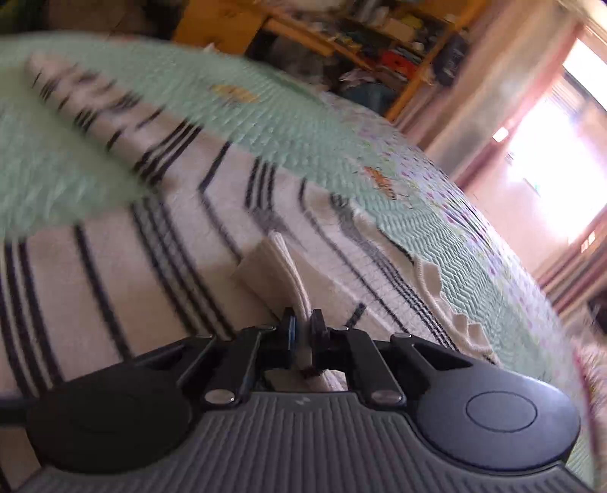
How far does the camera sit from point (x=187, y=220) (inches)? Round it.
7 in
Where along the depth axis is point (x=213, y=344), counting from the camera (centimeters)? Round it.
8 cm
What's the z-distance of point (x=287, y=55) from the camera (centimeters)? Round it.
171 cm
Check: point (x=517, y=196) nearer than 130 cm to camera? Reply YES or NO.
NO
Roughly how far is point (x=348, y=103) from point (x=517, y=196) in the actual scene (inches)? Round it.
63 in
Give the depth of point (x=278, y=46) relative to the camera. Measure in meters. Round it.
1.54 m
